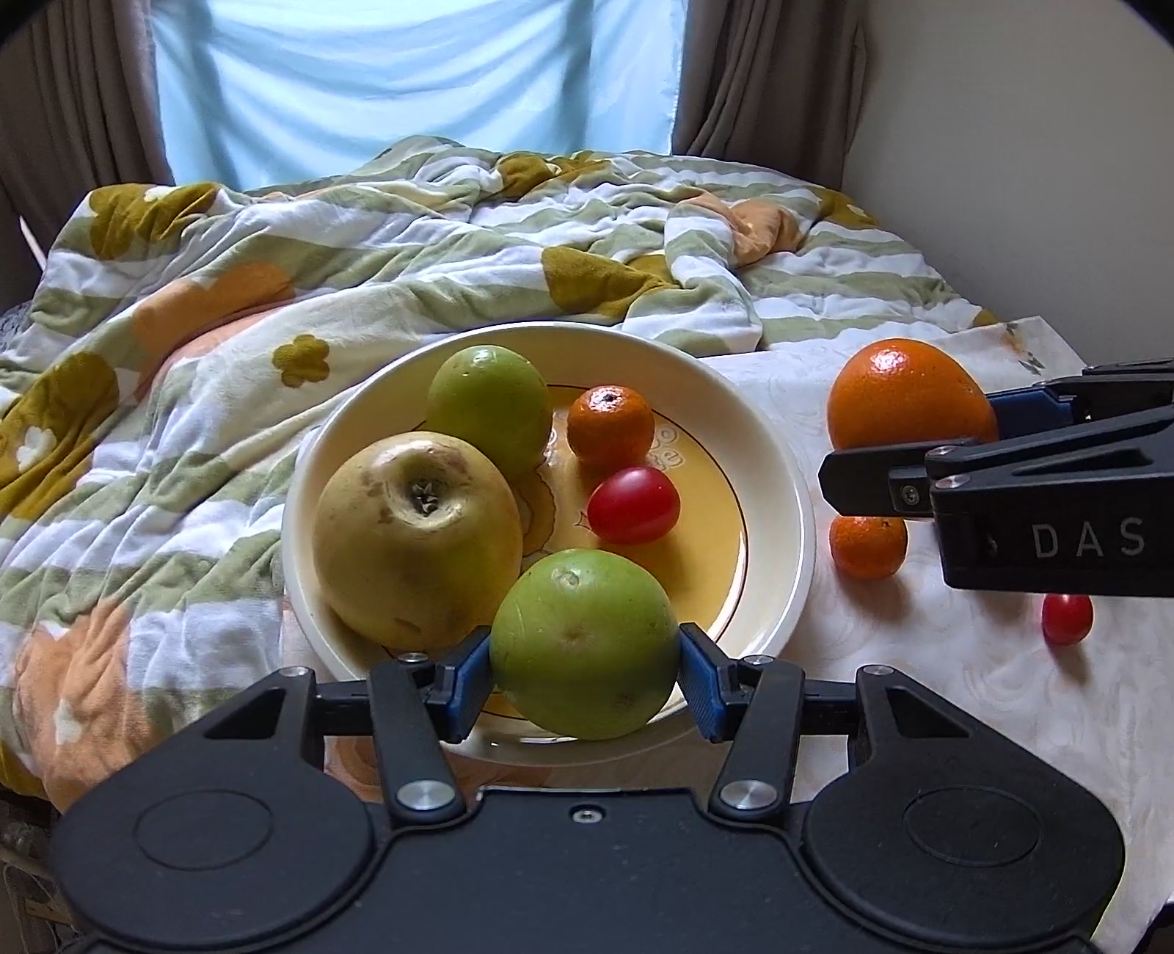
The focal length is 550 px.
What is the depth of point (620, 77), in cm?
105.8
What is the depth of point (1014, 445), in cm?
8.3
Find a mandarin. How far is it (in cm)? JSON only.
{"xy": [899, 392], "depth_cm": 12.9}
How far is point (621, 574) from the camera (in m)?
0.127
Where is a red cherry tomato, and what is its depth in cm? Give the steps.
Position in the image: (633, 505)
Opposite edges: (587, 505), (679, 505)
Size in the image = 679 - 587 = 92 px
Real size ≈ 3.4 cm
Depth = focal length · real size / size in the image = 550 · 3.4 / 92 = 20.3 cm
